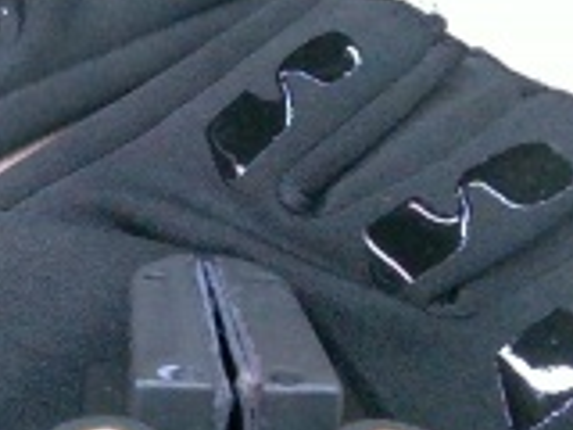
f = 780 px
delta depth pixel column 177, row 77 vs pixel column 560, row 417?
24 mm
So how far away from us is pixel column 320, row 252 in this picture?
108 mm
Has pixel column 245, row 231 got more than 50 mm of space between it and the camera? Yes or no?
yes
